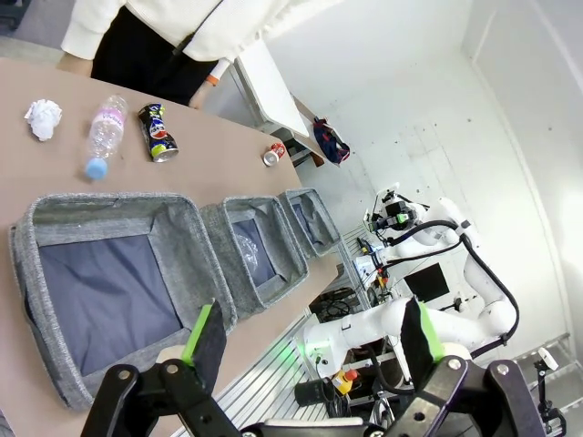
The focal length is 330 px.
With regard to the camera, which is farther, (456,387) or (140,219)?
(140,219)

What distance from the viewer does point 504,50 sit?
2399 mm

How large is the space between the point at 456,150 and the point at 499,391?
388.6 cm

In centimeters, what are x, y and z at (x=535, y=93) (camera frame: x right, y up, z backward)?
(216.9, 118.0, -226.2)

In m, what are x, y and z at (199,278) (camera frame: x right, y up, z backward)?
(-0.153, -0.087, -0.506)

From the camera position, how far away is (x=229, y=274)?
586 millimetres

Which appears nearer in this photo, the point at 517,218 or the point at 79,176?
the point at 79,176

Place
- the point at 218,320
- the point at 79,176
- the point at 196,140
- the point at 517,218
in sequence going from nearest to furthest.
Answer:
the point at 218,320 → the point at 79,176 → the point at 196,140 → the point at 517,218

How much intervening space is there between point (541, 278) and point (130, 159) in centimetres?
416.1

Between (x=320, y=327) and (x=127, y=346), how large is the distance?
0.834m

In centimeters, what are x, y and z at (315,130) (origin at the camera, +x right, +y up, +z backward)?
(19.9, 93.9, -325.3)

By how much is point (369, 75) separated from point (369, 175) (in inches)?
46.21

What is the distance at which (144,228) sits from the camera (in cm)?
48.6

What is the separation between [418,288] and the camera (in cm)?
301.2

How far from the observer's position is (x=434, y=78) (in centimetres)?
342.4

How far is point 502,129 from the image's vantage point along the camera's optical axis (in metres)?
3.182

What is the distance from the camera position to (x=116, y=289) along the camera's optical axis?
15.73 inches

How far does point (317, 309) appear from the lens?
235.9 centimetres

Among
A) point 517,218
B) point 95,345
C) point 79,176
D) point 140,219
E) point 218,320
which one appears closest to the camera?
point 218,320

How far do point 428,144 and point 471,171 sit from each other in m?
0.591

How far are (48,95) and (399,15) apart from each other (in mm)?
2848

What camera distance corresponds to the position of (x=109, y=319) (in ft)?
1.217

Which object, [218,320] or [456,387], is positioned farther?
[218,320]
